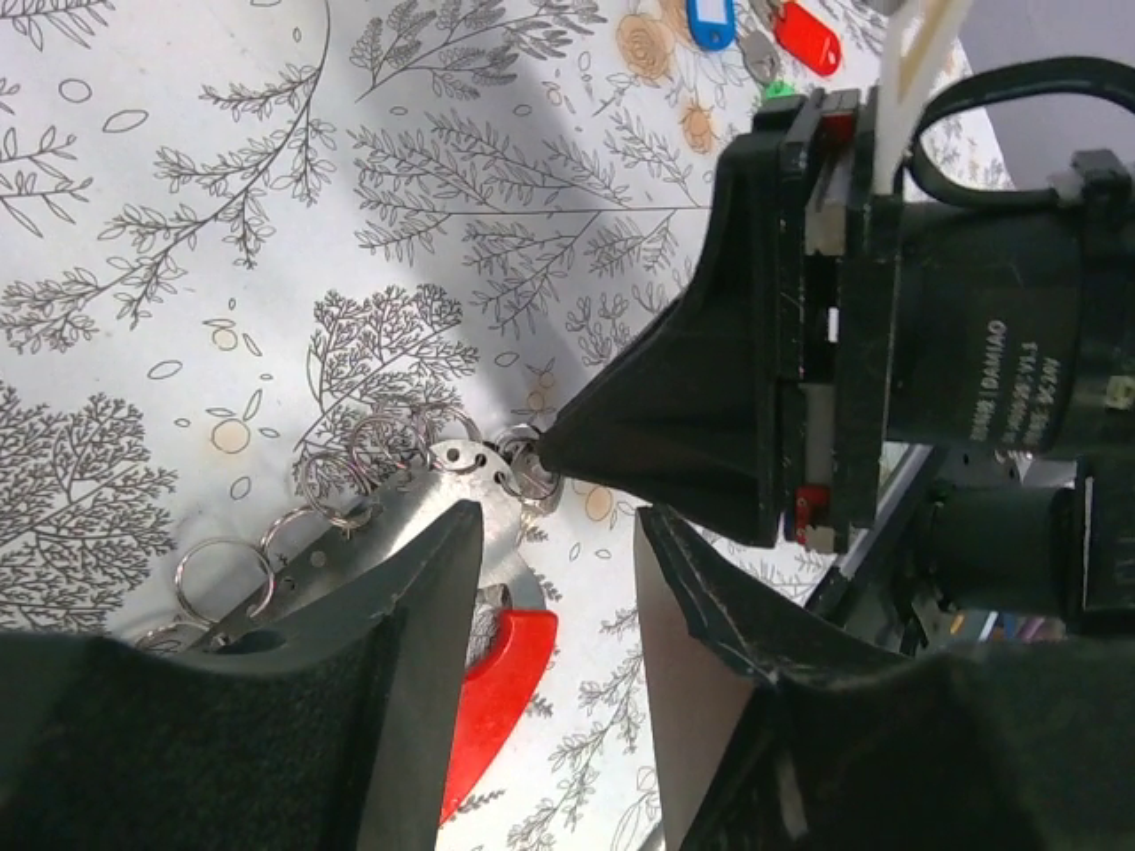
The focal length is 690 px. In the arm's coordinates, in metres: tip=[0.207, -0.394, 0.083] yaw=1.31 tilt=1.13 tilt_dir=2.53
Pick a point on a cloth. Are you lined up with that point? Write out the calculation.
Cloth: pixel (289, 213)
Going straight down, the gripper lands at: (413, 522)
Error right in the picture ≈ -0.042 m
Error up in the picture ≈ 0.086 m
Picture right, in the arm's axes = (cos(yaw), sin(yaw)) = (cos(1.31), sin(1.31)) = (0.258, 0.966)
Picture up, in the arm's axes = (-sin(yaw), cos(yaw)) = (-0.966, 0.258)
Move = error right × picture right + error up × picture up = -0.042 × (0.258, 0.966) + 0.086 × (-0.966, 0.258) = (-0.094, -0.018) m
New position = tip + move = (0.207, -0.394) + (-0.094, -0.018) = (0.113, -0.412) m
Distance to move = √((-0.094)² + (-0.018)²) = 0.096 m
Lined up (within 0.02 m)? 0.096 ≥ 0.02, so no
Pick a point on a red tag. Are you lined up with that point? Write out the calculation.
Red tag: pixel (802, 34)
Going straight down, the gripper lands at: (413, 522)
Error right in the picture ≈ 0.187 m
Error up in the picture ≈ 0.241 m
Picture right, in the arm's axes = (cos(yaw), sin(yaw)) = (cos(1.31), sin(1.31)) = (0.258, 0.966)
Picture up, in the arm's axes = (-sin(yaw), cos(yaw)) = (-0.966, 0.258)
Move = error right × picture right + error up × picture up = 0.187 × (0.258, 0.966) + 0.241 × (-0.966, 0.258) = (-0.185, 0.243) m
New position = tip + move = (0.207, -0.394) + (-0.185, 0.243) = (0.022, -0.151) m
Distance to move = √((-0.185)² + 0.243²) = 0.305 m
Lined up (within 0.02 m)? 0.305 ≥ 0.02, so no
